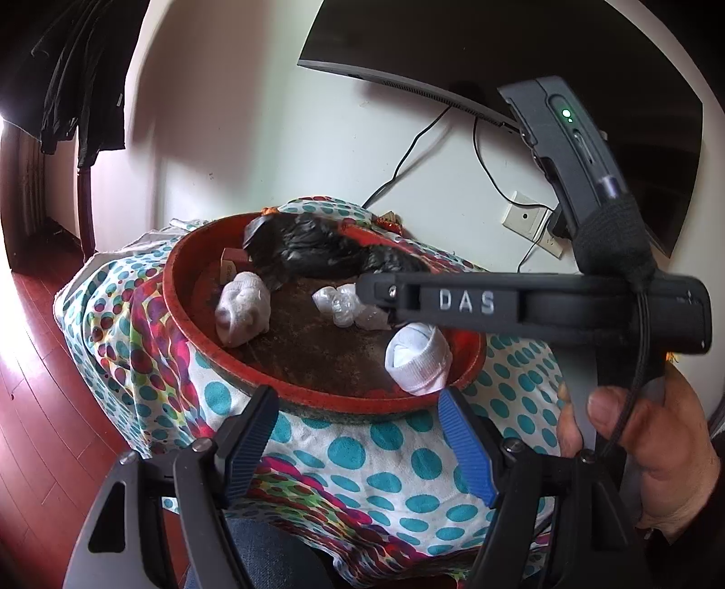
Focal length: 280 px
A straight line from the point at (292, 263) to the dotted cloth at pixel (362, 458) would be 13.8 cm long.
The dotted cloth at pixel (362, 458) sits 16.7 cm from the camera.
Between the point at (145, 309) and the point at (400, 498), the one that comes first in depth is the point at (400, 498).
